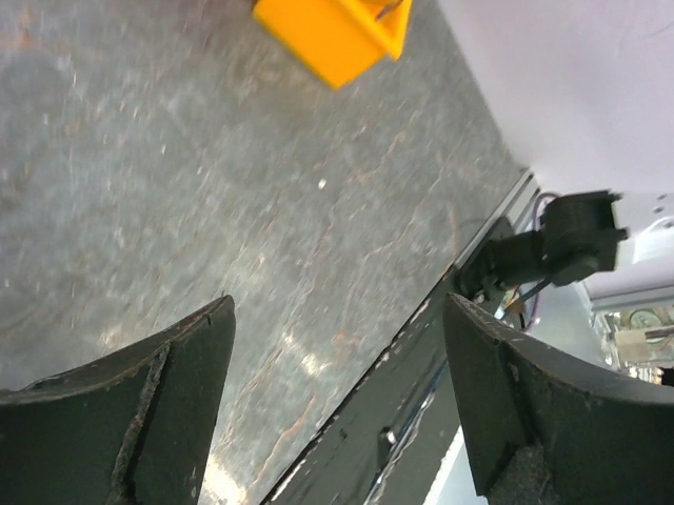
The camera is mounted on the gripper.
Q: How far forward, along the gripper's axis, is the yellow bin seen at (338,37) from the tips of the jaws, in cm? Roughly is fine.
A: 29 cm
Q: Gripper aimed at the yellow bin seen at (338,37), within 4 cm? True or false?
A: True
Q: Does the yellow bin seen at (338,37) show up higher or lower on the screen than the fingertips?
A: Higher
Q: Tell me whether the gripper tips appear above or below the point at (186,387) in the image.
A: Above
